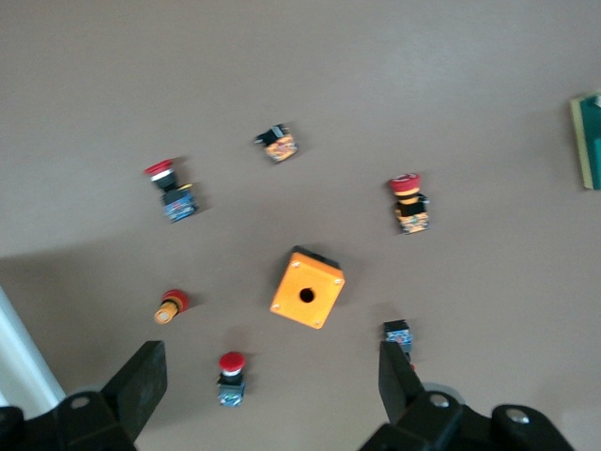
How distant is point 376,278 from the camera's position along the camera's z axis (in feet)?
1.744

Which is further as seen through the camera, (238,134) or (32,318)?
(32,318)

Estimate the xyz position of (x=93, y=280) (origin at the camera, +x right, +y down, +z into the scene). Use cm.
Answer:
(-31.4, 7.6, 54.0)

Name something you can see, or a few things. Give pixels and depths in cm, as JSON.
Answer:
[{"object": "red push button", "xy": [231, 377], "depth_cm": 54.8}, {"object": "orange box", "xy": [308, 288], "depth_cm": 48.0}]

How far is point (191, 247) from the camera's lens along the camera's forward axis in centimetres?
52.4

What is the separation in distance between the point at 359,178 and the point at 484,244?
0.670 ft

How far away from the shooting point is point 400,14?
440mm

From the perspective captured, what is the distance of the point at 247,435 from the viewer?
613 mm

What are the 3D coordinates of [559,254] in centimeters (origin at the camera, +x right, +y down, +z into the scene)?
(36.7, 3.5, 51.7)

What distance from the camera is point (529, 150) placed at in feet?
1.576

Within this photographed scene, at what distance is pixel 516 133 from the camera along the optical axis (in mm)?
475

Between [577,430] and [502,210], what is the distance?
1.349 ft

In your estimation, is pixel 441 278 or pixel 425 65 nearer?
pixel 425 65

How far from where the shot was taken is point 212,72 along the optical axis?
0.461 meters

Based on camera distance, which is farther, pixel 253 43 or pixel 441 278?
pixel 441 278

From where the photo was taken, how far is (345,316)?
1.801 ft

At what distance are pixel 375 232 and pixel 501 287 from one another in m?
0.209

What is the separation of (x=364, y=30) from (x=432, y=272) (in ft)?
1.105
